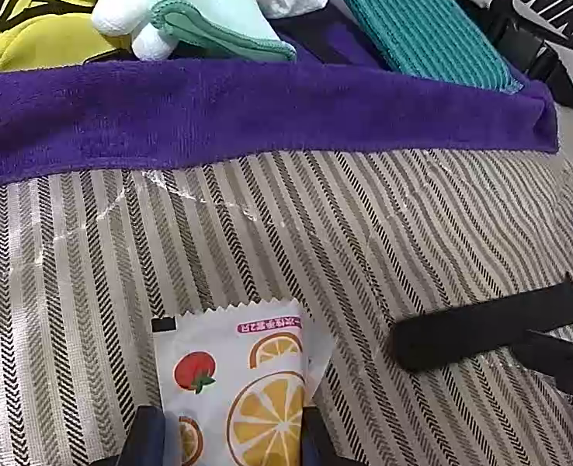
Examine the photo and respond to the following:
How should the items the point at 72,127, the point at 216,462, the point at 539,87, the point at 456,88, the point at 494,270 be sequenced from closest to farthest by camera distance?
1. the point at 216,462
2. the point at 72,127
3. the point at 494,270
4. the point at 456,88
5. the point at 539,87

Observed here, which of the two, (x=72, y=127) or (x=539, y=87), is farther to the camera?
(x=539, y=87)

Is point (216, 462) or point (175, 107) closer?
point (216, 462)

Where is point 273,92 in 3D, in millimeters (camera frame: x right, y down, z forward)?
(-4, -55, 180)

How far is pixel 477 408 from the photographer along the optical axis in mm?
154

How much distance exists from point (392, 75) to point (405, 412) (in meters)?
0.143

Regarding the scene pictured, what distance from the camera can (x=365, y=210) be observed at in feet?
0.652

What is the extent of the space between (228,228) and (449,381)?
0.096 meters

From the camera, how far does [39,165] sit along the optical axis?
15.3 centimetres

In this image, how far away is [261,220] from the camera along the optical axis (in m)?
0.177

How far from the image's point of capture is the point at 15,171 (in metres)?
0.149

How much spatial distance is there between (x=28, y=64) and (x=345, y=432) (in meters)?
0.166

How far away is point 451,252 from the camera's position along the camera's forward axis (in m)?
0.203

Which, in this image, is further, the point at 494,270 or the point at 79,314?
the point at 494,270

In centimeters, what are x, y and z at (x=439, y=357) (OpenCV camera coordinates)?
(5.6, 4.3, 16.2)

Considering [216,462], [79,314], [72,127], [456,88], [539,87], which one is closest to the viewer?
[216,462]

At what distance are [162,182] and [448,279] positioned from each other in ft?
0.394

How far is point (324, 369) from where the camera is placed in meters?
0.132

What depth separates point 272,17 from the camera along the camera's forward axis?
0.821 feet

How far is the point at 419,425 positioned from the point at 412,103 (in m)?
0.146

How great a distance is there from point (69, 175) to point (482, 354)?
170mm

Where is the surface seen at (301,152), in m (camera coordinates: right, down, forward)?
(0.007, -0.035, 0.207)

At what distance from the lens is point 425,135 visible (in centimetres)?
23.7
